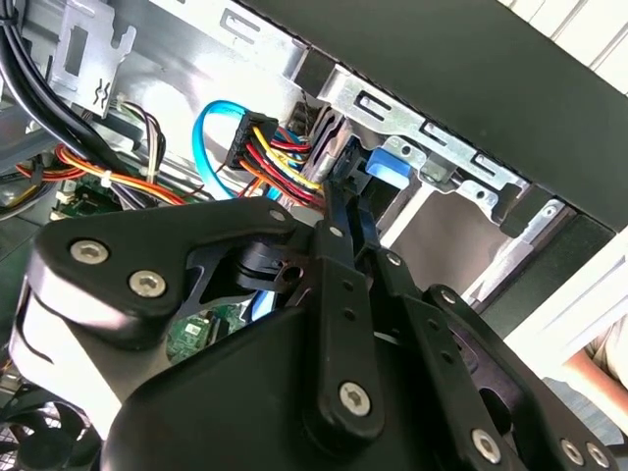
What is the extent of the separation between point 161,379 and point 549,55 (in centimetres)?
13.3

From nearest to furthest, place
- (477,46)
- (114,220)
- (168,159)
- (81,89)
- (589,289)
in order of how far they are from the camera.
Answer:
1. (114,220)
2. (477,46)
3. (81,89)
4. (168,159)
5. (589,289)

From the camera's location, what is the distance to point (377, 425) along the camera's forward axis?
0.062 metres

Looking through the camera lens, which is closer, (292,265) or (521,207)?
(292,265)

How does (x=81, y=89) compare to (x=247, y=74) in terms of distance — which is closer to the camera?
(x=81, y=89)

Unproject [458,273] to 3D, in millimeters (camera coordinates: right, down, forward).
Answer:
(73, 20, 195)

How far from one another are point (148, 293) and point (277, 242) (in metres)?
0.046

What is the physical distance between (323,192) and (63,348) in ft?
0.352

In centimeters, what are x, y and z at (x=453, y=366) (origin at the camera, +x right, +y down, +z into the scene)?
(3.0, 2.8, 8.2)

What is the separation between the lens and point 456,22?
11.0 centimetres

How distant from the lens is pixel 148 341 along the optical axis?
0.069 meters

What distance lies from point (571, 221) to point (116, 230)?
15.1cm

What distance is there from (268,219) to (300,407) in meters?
0.056

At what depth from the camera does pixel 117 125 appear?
0.294 metres

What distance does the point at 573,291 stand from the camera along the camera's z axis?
376mm

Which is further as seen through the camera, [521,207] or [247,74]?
[247,74]

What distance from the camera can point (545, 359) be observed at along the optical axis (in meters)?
0.421

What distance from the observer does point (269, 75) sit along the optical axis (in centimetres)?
28.0

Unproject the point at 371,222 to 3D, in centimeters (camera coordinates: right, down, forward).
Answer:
(2.2, -0.4, 14.7)

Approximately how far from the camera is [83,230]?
0.074m

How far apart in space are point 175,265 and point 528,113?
0.115m

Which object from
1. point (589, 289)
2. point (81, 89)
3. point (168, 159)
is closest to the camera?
point (81, 89)

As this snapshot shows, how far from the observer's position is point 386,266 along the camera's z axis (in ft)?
0.400
